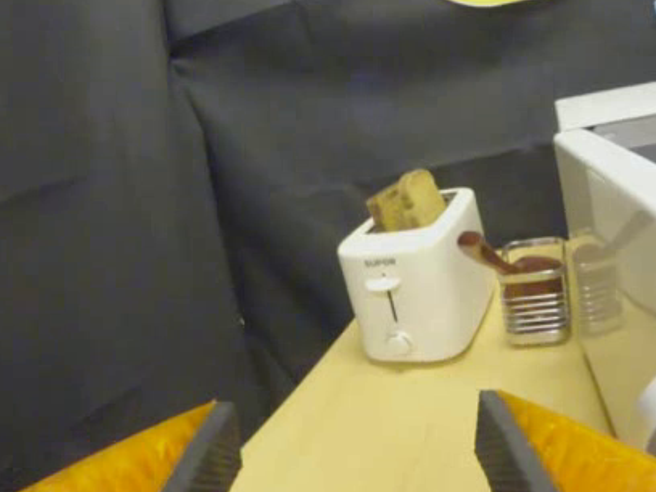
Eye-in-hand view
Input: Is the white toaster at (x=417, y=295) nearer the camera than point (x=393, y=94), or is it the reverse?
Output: The white toaster at (x=417, y=295).
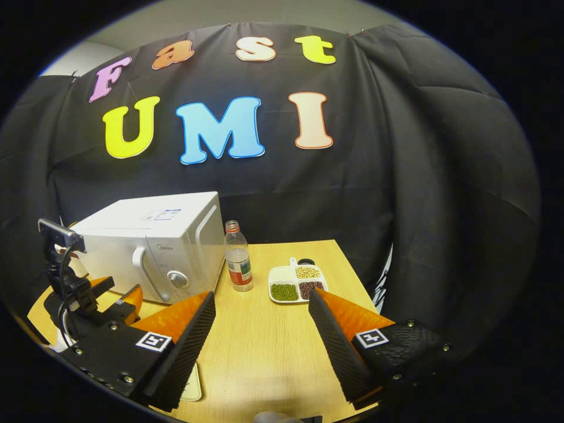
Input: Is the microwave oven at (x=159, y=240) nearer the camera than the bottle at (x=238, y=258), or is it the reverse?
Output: The microwave oven.
